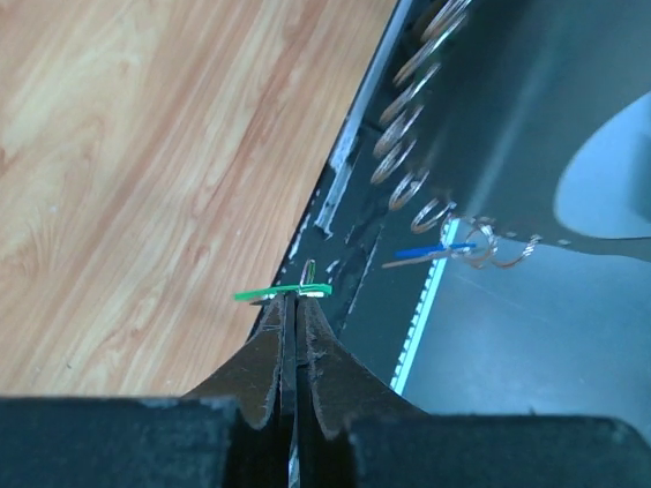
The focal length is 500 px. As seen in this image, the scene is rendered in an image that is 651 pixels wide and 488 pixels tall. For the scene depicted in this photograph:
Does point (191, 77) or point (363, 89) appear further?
point (363, 89)

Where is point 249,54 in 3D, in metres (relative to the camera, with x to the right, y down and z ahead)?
(-0.062, -0.154, 0.404)

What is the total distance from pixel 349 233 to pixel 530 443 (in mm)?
374

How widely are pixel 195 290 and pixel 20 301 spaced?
0.11 m

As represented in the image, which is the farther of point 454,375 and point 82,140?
point 454,375

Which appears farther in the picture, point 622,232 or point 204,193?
point 622,232

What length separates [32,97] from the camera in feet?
1.10

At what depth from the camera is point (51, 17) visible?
34.8 cm

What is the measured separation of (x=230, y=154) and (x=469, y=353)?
0.26 metres

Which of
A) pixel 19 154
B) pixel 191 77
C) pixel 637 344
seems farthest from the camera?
pixel 637 344

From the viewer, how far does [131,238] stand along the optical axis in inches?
13.53

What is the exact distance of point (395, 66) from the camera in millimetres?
455

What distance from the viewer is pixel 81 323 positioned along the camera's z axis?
0.32 meters

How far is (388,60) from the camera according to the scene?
45.4 centimetres

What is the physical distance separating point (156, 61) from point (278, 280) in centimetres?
19.1

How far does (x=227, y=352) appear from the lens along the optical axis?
356 millimetres

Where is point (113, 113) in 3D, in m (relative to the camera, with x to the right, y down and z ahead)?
(-0.154, -0.095, 0.354)

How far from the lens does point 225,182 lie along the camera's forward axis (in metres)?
0.38

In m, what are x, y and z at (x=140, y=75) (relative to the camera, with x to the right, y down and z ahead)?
(-0.139, -0.126, 0.366)

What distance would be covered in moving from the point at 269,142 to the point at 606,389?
0.39 m

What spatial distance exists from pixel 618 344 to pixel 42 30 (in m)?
0.57

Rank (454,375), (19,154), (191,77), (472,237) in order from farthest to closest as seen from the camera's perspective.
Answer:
1. (472,237)
2. (454,375)
3. (191,77)
4. (19,154)

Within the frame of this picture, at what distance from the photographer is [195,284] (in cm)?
35.6
